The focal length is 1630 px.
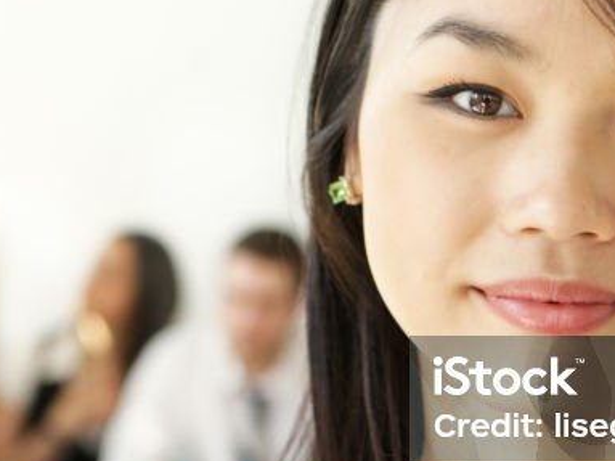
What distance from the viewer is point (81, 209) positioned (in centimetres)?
436

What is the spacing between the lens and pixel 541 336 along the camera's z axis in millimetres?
689

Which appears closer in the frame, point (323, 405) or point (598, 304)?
point (598, 304)

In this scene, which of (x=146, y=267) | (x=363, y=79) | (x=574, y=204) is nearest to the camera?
(x=574, y=204)

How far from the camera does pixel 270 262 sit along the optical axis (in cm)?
330

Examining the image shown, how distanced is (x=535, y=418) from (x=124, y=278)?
128 inches

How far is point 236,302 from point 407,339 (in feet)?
8.17

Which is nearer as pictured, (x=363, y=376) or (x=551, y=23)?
(x=551, y=23)

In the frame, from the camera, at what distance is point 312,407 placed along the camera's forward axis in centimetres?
89

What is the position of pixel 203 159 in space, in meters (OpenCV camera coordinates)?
(-0.27, -0.18, 4.25)

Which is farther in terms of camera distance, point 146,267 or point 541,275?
point 146,267

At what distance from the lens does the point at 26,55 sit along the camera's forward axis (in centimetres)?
436

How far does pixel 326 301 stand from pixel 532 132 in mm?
237

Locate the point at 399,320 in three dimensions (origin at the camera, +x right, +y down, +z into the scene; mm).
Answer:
(41, 40, 734)

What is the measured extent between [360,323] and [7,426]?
3.29 metres

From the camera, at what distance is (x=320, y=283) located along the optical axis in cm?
89

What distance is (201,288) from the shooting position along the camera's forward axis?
426cm

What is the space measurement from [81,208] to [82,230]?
61 millimetres

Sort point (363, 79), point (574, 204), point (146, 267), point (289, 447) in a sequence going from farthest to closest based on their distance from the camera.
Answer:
1. point (146, 267)
2. point (289, 447)
3. point (363, 79)
4. point (574, 204)

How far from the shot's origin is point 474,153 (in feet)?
2.27

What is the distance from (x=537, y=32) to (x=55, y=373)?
352 centimetres

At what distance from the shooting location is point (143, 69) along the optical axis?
4.30 meters

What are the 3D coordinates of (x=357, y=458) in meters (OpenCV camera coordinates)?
(0.03, 0.12, 0.87)
